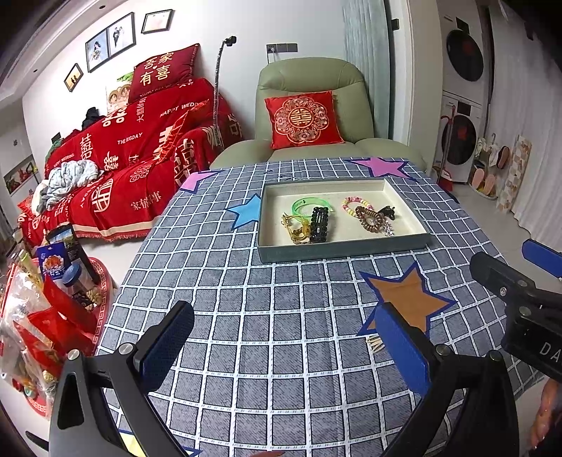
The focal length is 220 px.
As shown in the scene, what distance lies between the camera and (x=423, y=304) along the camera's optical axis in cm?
25.0

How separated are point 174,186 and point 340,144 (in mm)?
948

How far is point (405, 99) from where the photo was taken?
990 mm

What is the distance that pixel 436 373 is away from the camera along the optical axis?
0.05m

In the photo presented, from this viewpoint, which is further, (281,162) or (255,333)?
(281,162)

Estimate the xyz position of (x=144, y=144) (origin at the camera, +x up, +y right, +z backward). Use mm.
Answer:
(783, -1129, -1374)

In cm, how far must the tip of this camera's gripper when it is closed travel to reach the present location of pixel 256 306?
16.2

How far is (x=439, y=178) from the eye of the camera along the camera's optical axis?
1.36m

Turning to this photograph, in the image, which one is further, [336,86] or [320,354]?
[336,86]

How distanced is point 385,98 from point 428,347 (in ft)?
5.17

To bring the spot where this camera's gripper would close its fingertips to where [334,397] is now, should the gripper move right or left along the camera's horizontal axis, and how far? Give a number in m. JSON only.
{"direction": "right", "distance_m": 0.054}

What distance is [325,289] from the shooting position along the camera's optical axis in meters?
0.29

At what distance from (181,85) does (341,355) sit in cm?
190.3

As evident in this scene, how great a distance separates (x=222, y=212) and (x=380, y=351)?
1.328ft

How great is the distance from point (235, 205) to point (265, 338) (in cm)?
32.4

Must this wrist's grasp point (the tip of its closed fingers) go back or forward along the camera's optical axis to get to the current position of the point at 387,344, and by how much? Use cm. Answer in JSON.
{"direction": "back", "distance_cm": 4.2}

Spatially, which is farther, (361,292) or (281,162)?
(281,162)

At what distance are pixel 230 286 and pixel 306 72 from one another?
1.44m

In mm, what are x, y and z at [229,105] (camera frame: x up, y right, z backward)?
(1161, -465, -1566)

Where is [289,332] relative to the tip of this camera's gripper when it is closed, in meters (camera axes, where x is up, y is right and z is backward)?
(-0.077, 0.007, -0.119)

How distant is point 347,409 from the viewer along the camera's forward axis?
0.553 feet

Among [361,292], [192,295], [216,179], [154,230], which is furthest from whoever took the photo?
[216,179]

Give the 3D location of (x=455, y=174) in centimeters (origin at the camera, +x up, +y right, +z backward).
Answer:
(62.9, 164.2, -152.5)

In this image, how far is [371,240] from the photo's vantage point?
0.31m

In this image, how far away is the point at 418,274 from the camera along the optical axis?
0.29 metres

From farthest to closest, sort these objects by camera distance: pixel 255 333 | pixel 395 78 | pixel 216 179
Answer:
pixel 395 78 → pixel 216 179 → pixel 255 333

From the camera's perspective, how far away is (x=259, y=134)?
4.268 feet
